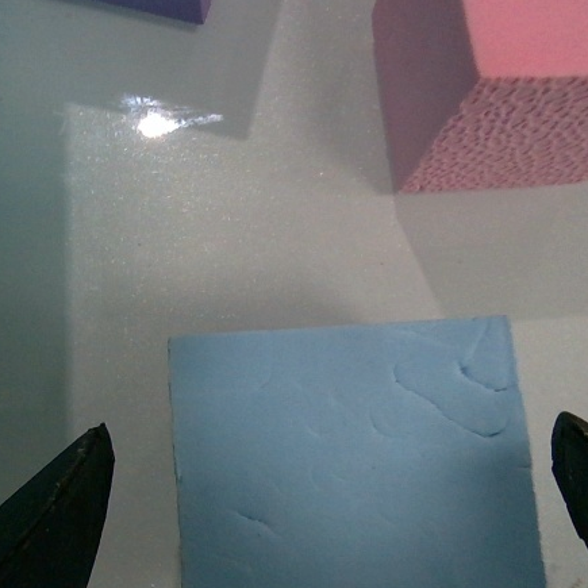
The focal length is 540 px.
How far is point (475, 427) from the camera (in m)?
0.091
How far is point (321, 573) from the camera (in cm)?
8.4
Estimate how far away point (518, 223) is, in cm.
16.6
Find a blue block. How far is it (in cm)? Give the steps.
Pixel: (354, 458)
Edges: (179, 490), (529, 468)
Span in pixels = √((529 - 179)² + (490 - 468)²) = 351 px
True span ≈ 5.8 cm
Depth = focal length · true span / span in pixels = 540 · 5.8 / 351 = 8.9 cm
